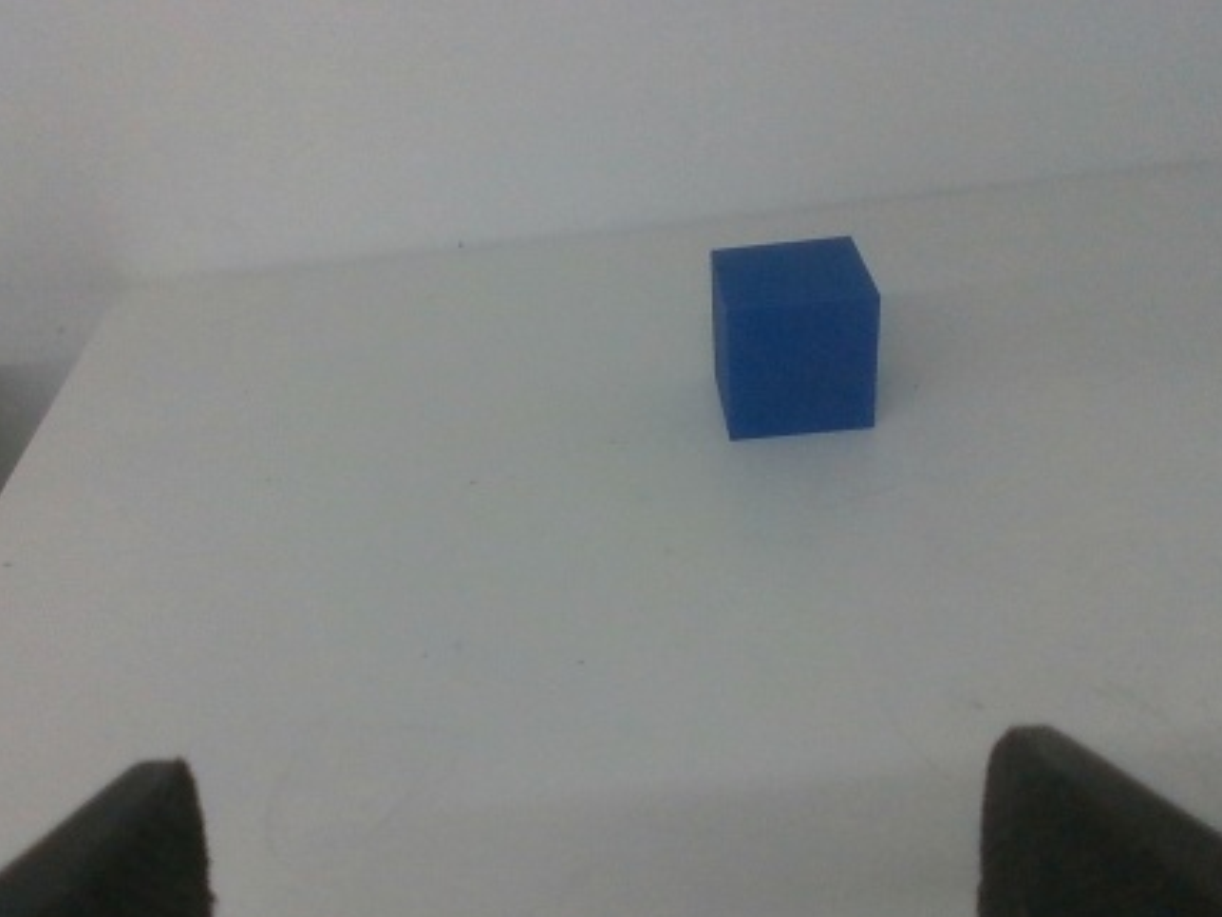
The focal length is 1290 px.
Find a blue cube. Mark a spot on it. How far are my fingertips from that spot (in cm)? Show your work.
Where the fingertips would meet: pixel (615, 826), depth ~ 11.9 cm
Blue cube: pixel (793, 286), depth ~ 42.7 cm
Ahead = object depth - fingertip depth = 42.7 - 11.9 = 30.8 cm
Right of the fingertips ~ 6.8 cm
Down from the fingertips ~ -10.5 cm
Total distance = sqrt(ahead**2 + right**2 + down**2) = sqrt(30.8**2 + 6.8**2 + (-10.5)**2) = 33.2 cm
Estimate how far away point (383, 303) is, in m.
0.587
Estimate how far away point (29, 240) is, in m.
0.623
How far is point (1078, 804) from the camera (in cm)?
9.8
